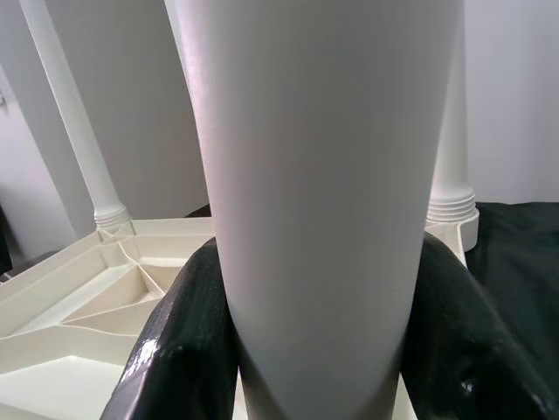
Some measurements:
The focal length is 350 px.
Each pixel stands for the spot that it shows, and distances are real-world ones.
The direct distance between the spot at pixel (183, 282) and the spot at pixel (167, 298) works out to 0.4cm.
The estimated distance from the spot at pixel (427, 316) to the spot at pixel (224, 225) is 3.7cm.
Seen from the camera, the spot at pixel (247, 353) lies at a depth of 6.4cm.
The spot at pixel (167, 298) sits 6.4cm from the camera.
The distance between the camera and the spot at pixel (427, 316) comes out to 5.9cm.
